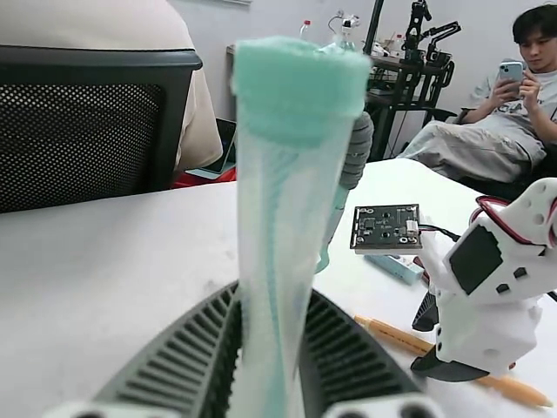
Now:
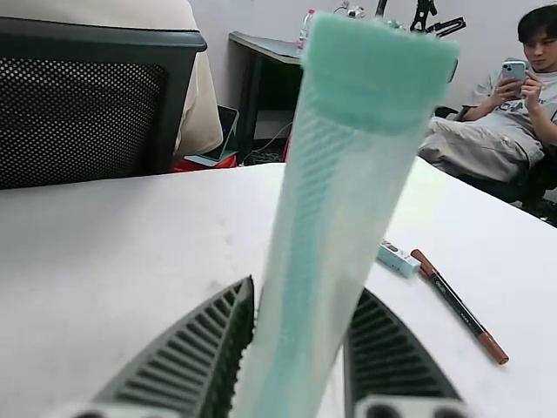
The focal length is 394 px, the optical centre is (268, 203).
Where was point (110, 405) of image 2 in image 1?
on the gripper
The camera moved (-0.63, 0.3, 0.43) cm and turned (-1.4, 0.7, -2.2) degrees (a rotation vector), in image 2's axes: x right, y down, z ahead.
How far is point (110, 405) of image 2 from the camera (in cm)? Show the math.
Match in image 1: it moves with the camera, so can't triangulate
Depth by eye ~ 8.1 cm
